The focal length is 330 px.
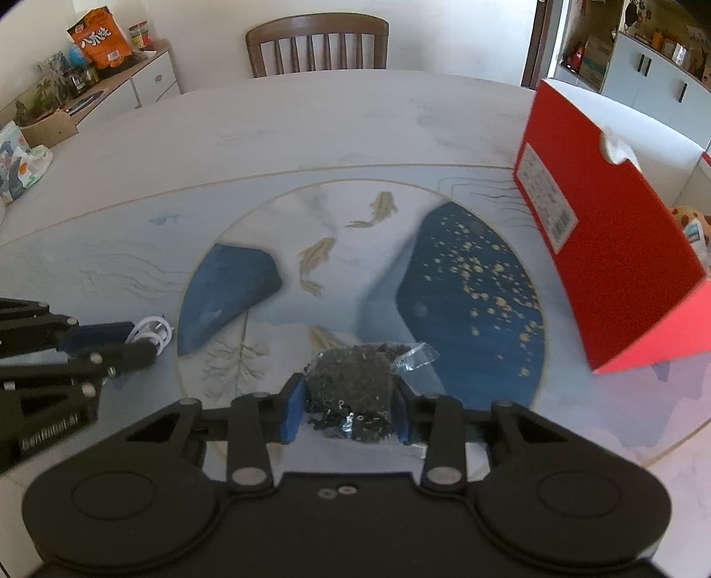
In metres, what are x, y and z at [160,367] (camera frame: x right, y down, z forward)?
(-0.120, 0.040, 0.185)

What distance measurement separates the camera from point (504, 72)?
917 mm

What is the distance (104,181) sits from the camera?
1.028ft

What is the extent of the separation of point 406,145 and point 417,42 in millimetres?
931

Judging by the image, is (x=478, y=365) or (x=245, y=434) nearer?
(x=245, y=434)

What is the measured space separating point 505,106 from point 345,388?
1.520 ft

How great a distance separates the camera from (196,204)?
26.7 centimetres

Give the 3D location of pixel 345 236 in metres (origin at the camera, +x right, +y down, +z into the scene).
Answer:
(-0.003, -0.049, 0.237)

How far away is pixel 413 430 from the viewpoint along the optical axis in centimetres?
9.7

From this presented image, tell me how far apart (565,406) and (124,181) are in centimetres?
46.8

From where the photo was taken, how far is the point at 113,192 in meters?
0.296

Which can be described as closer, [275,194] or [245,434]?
[245,434]

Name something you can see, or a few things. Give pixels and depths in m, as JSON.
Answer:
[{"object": "wooden chair", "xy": [317, 26], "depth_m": 0.760}]

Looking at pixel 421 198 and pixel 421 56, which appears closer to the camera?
pixel 421 198

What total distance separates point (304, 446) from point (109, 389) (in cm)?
14.0

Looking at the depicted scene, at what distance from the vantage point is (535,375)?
0.175 metres

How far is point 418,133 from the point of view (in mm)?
319

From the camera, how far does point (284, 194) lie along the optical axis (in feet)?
0.875
